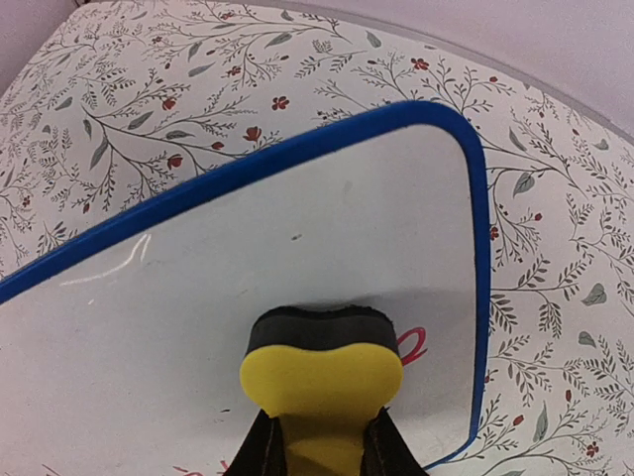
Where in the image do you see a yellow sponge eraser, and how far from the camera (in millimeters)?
(319,372), 72 millimeters

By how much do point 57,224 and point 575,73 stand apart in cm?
56.4

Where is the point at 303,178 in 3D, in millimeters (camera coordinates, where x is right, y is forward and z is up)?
(-3, 72, 13)

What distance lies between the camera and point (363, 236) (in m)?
0.08

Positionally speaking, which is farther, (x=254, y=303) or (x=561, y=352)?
(x=561, y=352)

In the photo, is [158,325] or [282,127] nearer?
[158,325]

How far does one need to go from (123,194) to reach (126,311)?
0.780ft

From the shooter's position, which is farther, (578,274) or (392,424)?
(578,274)

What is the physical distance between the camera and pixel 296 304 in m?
0.09

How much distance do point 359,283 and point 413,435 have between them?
10.6 cm

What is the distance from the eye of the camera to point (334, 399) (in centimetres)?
7.3

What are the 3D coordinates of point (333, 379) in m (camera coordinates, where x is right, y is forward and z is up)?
(0.003, 0.072, -0.032)

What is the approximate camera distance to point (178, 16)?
1.152 ft

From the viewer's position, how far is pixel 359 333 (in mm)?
74

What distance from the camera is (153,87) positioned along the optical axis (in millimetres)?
309

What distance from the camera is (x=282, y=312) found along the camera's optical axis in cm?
8.5

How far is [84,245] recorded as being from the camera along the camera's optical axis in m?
0.07
